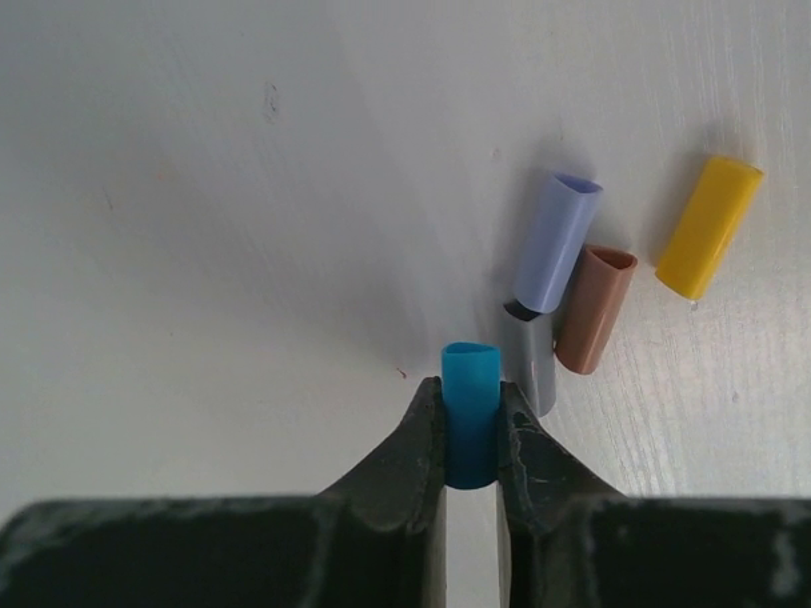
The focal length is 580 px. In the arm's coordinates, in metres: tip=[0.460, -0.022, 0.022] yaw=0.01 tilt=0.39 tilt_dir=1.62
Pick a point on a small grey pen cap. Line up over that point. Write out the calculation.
Small grey pen cap: at (527, 326)
Where the gripper would land: (476, 376)
Offset right in the image ≈ 0.013 m
Offset up in the image ≈ 0.021 m
Image right, in the arm's axes = (cos(yaw), sin(yaw)) = (cos(0.01), sin(0.01)) = (1.000, 0.010)
Image up, in the arm's axes = (-sin(yaw), cos(yaw)) = (-0.010, 1.000)
Move = offset right * image right + offset up * image up = 0.013 * (1.000, 0.010) + 0.021 * (-0.010, 1.000) = (0.013, 0.021) m
Goal = tip + move = (0.460, -0.022) + (0.013, 0.021) = (0.473, -0.001) m
Length of the move = sqrt(0.013^2 + 0.021^2) = 0.025 m
Lined up before moving (within 0.02 m)? 0.025 >= 0.02, so no
